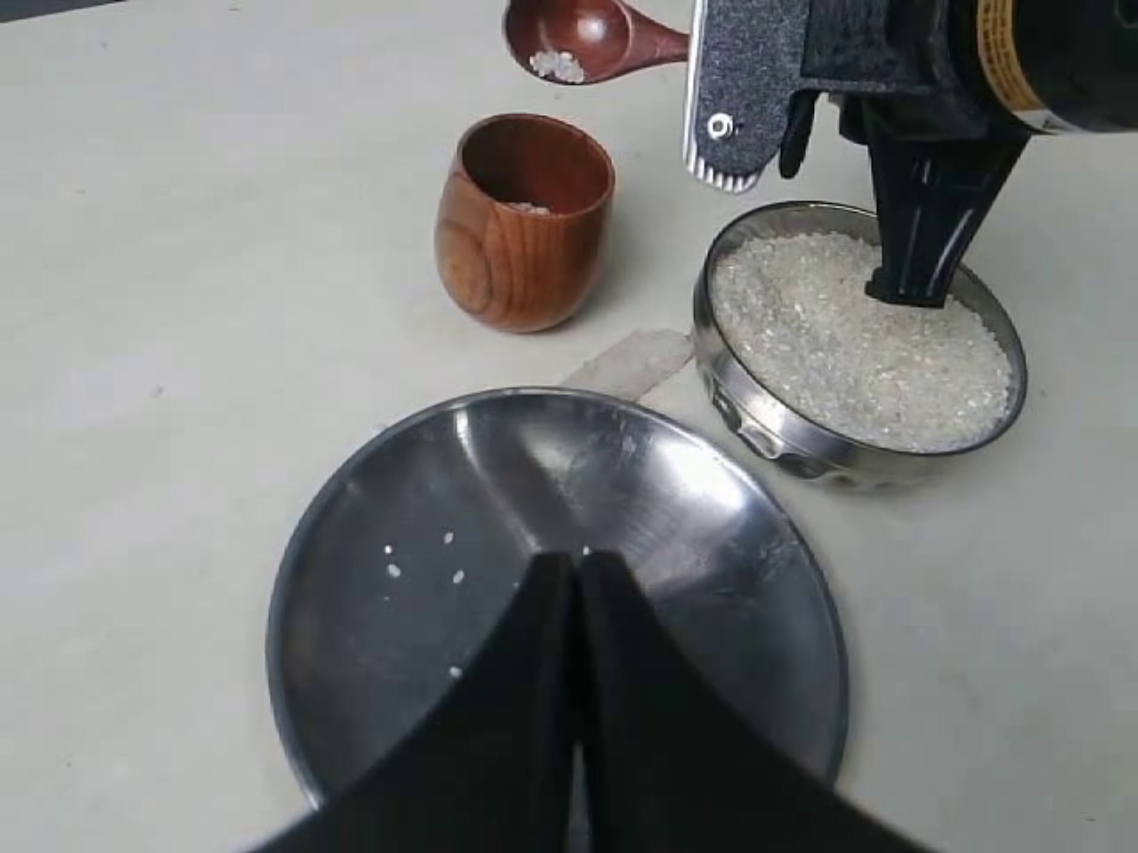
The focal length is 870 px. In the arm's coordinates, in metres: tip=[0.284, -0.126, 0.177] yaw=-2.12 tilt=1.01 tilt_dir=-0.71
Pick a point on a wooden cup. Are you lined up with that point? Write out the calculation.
Wooden cup: at (525, 221)
Going straight down, the gripper lands at: (417, 847)
Gap right in the picture ≈ 0.012 m
Gap up in the picture ≈ 0.206 m
Picture right, in the arm's axes = (cos(yaw), sin(yaw)) = (cos(-2.12), sin(-2.12)) = (-0.522, -0.853)
Picture up, in the arm's axes = (-sin(yaw), cos(yaw)) = (0.853, -0.522)
Move = gap right * picture right + gap up * picture up = 0.012 * (-0.522, -0.853) + 0.206 * (0.853, -0.522) = (0.169, -0.118) m
Target = tip + move = (0.284, -0.126) + (0.169, -0.118) = (0.453, -0.244) m
Distance to move = sqrt(0.169^2 + (-0.118)^2) = 0.206 m
Lined up (within 0.02 m)? 0.206 >= 0.02, so no
